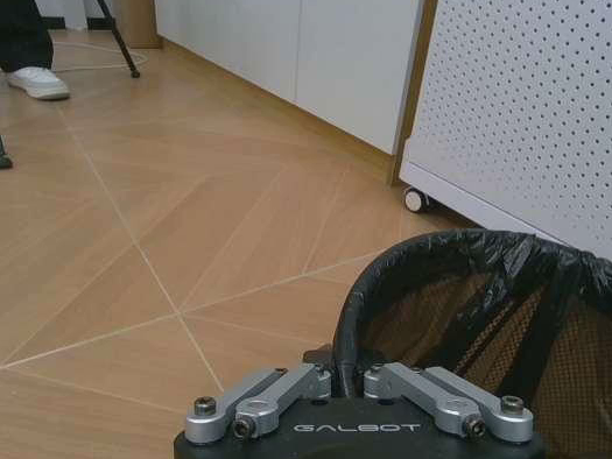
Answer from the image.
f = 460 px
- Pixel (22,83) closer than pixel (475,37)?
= no
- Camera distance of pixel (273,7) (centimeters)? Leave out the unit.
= 124.0
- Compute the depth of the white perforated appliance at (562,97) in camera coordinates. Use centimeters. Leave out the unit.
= 62.2
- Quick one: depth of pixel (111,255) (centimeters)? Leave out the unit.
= 71.4
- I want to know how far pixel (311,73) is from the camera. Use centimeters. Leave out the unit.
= 115.3
